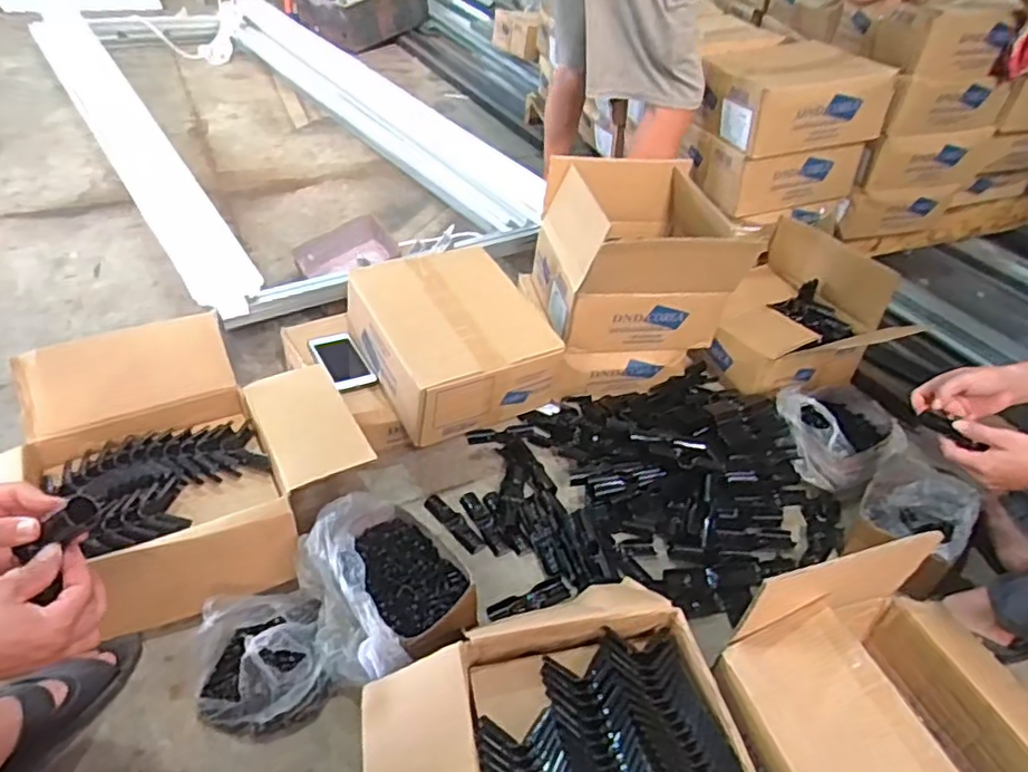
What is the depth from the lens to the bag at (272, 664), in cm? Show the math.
Edge pixels: (261, 595), (261, 739)
Real size parallel to the image plane ≈ 18.3 cm
Apparent size = 739 − 595 = 144 px
Focal length ≈ 680 px
Distance from the camera = focal length × real size ÷ apparent size = 680 × 18.3 ÷ 144 = 86.4 cm
